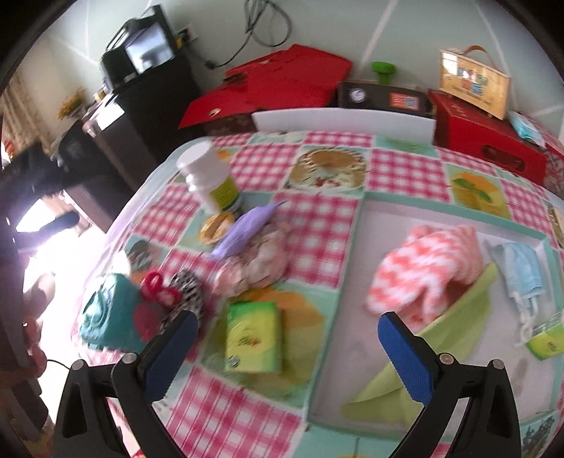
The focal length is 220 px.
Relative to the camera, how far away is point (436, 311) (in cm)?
12.8

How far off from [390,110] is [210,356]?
0.49 metres

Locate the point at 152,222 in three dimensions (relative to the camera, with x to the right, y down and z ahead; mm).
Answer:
(-236, -46, 329)

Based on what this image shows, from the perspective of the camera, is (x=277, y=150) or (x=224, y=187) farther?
(x=277, y=150)

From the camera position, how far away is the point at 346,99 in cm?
33.9

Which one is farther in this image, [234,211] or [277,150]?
[277,150]

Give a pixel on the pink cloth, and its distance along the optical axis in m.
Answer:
(427, 268), 0.134 m

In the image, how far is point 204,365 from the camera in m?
0.19

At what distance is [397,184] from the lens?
0.26m

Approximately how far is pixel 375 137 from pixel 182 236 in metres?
0.36

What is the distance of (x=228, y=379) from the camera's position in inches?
6.88

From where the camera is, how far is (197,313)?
19.2 cm

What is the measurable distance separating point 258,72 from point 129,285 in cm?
47.4

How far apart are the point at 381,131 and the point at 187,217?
0.40 meters

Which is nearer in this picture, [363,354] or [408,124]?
[363,354]

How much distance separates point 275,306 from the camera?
18.4 cm

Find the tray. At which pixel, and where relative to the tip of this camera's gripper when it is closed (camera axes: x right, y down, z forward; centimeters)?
(353,247), offset (6.5, -3.8, 7.6)

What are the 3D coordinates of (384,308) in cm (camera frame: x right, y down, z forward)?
(7.9, 4.8, 15.7)

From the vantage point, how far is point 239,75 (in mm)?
535
